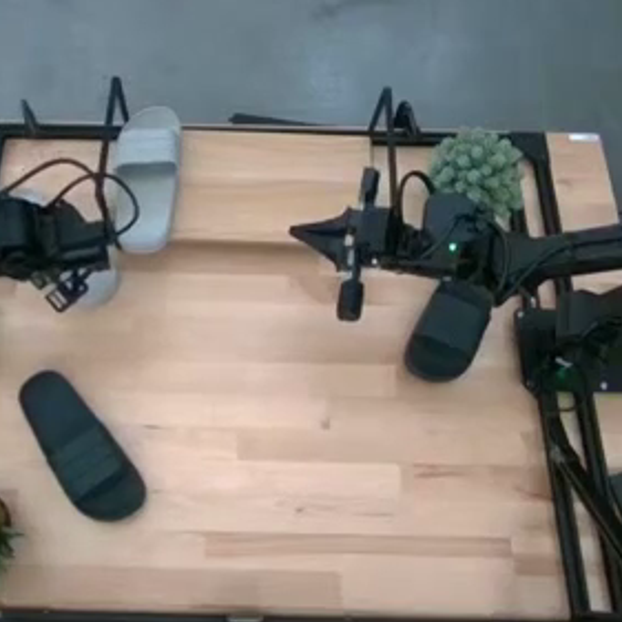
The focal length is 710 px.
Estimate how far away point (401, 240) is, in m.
0.841
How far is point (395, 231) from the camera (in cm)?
82.4
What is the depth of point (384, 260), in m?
0.792
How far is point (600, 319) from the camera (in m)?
0.881
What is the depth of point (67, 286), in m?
0.977
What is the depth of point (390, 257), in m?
0.792
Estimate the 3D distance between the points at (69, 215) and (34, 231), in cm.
15.0
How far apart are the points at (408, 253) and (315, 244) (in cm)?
11.3
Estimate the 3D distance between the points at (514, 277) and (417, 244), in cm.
11.5
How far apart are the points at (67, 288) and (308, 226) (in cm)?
34.8
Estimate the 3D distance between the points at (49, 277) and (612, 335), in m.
0.744
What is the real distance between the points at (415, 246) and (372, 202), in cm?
8.2
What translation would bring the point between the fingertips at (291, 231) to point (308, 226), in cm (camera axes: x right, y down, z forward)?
2.1, -0.5, -1.0
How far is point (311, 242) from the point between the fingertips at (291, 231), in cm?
3.1
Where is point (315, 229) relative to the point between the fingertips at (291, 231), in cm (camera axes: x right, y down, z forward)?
2.9, -0.2, -1.2
